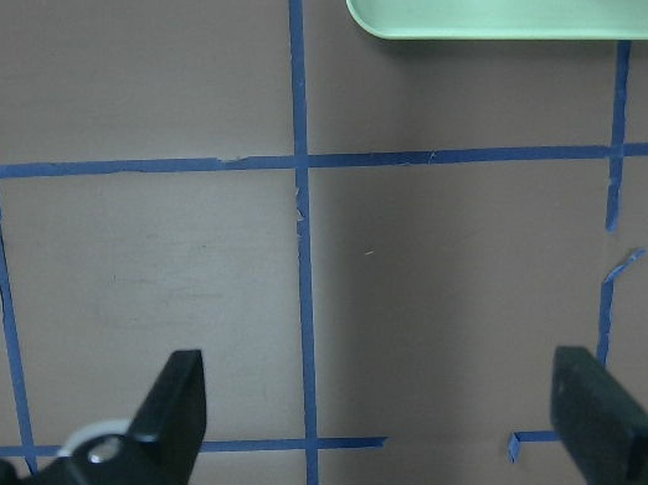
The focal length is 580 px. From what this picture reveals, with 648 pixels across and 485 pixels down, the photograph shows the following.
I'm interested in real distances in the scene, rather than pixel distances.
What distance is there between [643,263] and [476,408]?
0.582 ft

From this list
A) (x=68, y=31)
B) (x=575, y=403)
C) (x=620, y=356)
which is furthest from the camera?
(x=620, y=356)

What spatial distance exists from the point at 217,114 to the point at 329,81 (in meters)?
0.087

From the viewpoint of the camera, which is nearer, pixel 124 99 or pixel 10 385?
pixel 124 99

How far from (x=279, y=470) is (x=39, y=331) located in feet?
0.751

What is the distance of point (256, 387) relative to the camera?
1.581ft

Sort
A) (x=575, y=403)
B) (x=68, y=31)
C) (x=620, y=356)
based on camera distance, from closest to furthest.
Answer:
(x=575, y=403), (x=68, y=31), (x=620, y=356)

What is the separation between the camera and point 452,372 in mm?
477

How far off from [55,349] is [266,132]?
24.7cm

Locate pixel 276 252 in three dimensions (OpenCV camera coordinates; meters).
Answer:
(-0.037, 0.008, 0.455)

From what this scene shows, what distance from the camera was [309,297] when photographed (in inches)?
18.25

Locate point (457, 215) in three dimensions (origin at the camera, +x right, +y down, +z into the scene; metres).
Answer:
(0.103, -0.021, 0.447)

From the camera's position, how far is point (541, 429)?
0.487 meters

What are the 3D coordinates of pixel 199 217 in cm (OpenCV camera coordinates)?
(-9.6, -1.9, 45.0)

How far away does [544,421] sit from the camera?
0.485 m

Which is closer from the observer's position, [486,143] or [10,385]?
[486,143]

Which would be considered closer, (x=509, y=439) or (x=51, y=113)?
(x=51, y=113)

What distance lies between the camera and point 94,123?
1.430ft

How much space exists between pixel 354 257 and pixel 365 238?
17mm

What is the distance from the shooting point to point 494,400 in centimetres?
48.2

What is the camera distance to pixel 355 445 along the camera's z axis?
494mm

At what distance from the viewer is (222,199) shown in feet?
1.464
